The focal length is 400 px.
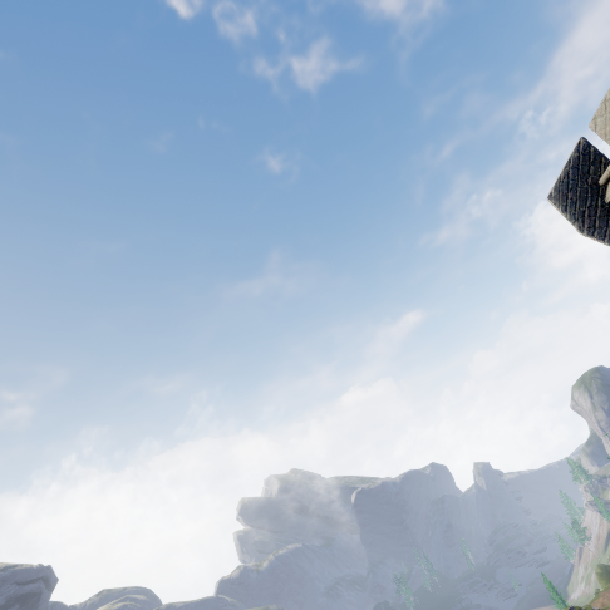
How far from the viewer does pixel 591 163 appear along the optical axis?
848 centimetres

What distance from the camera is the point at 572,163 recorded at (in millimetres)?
8738

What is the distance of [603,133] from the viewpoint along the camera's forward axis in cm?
724

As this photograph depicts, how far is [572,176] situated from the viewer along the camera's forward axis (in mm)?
8727

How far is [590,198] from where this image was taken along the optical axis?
8.47 metres
